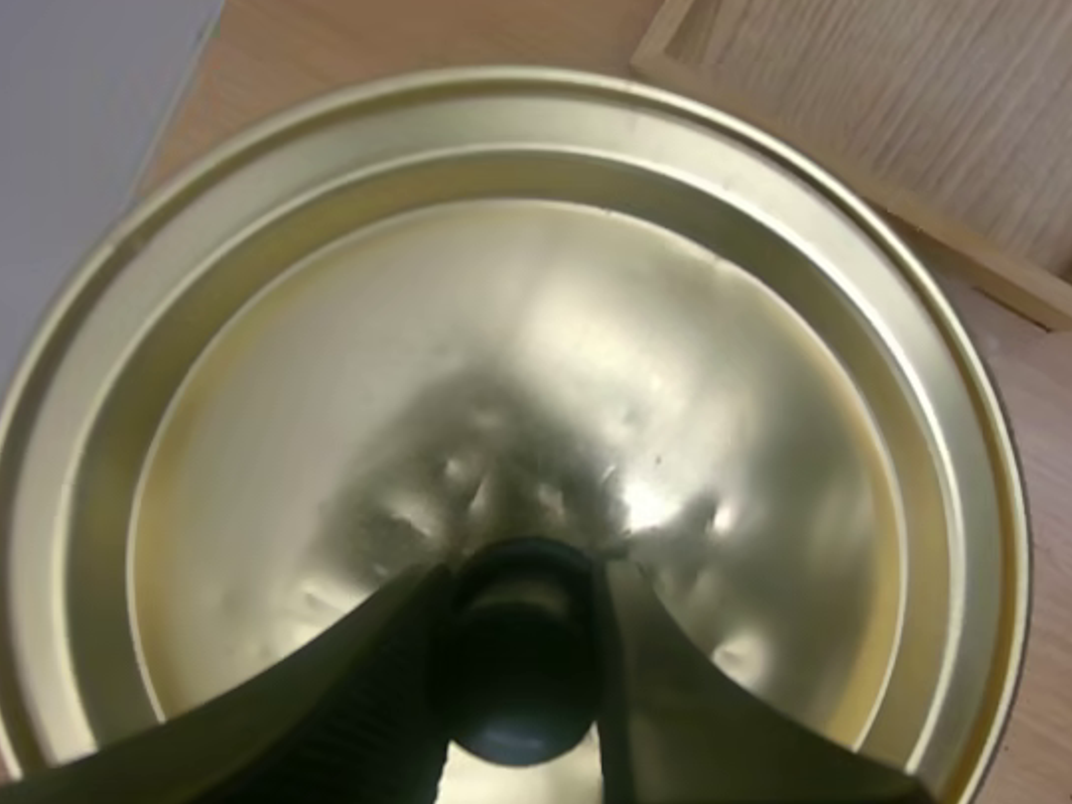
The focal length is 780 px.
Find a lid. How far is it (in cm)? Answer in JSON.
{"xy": [453, 310], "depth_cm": 13.6}
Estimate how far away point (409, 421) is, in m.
0.14
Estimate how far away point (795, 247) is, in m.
0.13
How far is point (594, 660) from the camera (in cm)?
10.7
